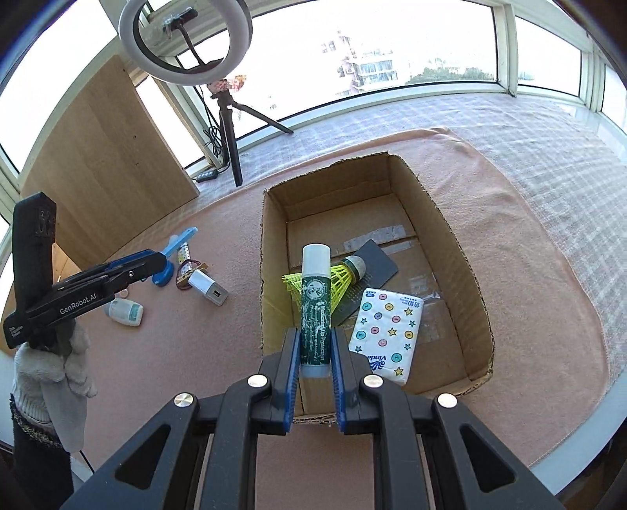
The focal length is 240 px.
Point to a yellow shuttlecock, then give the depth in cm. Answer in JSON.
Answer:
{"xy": [341, 276], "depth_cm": 23.0}

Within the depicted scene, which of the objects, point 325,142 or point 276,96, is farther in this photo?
point 276,96

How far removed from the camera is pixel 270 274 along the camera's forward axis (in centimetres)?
23.7

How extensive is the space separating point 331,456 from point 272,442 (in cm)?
6.2

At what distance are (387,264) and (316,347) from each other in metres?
0.17

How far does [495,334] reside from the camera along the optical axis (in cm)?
18.4

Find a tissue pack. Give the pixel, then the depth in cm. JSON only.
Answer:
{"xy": [386, 334], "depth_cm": 18.6}

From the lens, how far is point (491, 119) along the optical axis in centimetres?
36.7

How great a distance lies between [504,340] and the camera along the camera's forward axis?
177mm

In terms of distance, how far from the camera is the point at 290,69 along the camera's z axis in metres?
0.47

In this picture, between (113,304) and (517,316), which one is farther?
(113,304)

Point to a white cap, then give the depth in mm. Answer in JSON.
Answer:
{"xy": [317, 260], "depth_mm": 128}

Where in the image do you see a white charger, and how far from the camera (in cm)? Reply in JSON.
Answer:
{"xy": [208, 288], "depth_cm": 27.8}

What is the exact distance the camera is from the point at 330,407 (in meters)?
0.20

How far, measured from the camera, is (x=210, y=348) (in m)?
0.27

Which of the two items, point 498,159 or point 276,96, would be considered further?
point 276,96

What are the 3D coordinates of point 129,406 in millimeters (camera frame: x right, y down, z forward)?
(-305, 221, 262)

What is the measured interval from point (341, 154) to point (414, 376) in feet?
1.21

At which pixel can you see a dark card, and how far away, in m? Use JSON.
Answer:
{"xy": [372, 260], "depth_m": 0.261}

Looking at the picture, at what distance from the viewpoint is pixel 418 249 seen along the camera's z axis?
253 millimetres

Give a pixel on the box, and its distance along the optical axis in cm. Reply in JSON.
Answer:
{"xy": [443, 223], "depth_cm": 19.4}

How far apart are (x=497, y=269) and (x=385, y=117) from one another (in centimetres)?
41.6

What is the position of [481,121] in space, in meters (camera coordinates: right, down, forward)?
(0.379, -0.343, 0.371)
